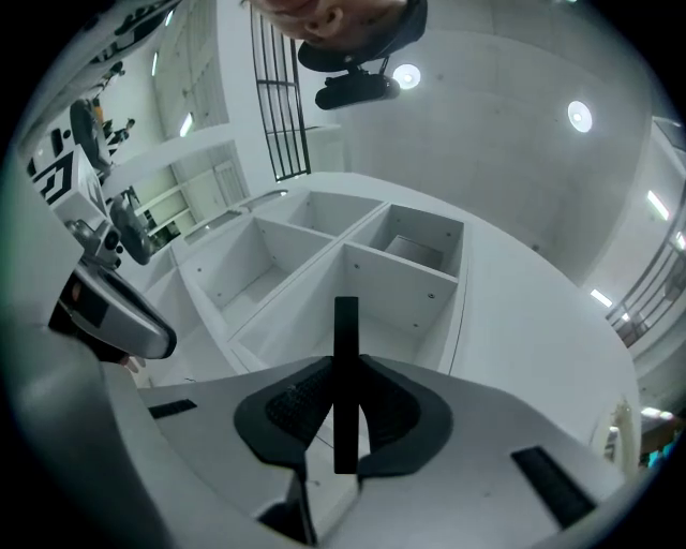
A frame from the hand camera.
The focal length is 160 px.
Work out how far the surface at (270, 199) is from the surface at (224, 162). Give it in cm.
The distance is about 224.0 cm.
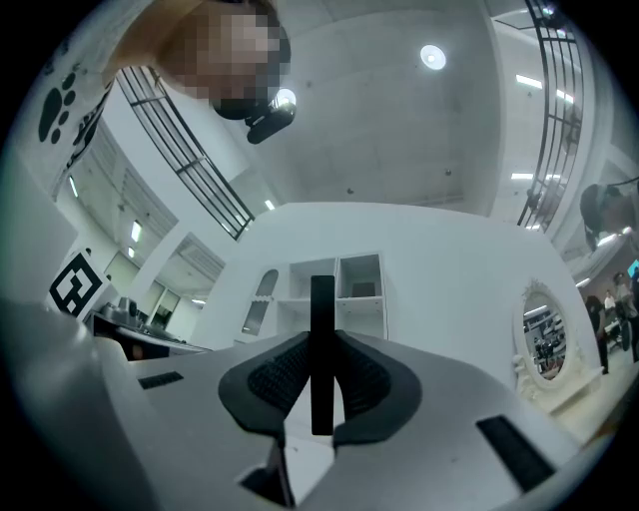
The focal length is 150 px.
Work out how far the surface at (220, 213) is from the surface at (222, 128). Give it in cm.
The distance is about 205.7 cm.
